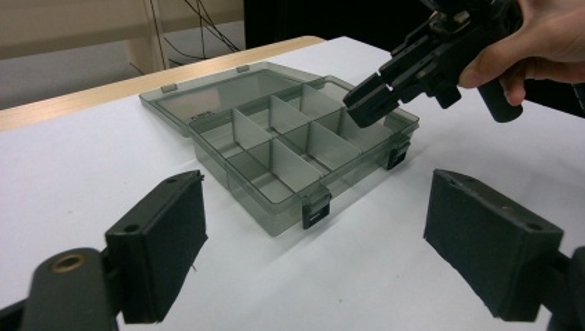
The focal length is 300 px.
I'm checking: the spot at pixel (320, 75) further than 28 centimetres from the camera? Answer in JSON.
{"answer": true}
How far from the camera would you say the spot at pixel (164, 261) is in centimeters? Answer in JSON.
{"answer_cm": 7.2}
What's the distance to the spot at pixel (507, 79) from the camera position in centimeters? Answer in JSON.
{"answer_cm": 24.6}
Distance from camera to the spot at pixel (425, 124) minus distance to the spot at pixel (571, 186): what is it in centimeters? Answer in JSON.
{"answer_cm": 7.8}
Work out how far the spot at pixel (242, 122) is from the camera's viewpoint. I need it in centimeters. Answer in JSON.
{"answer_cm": 29.5}
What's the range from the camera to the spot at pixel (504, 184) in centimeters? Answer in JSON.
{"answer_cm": 30.6}
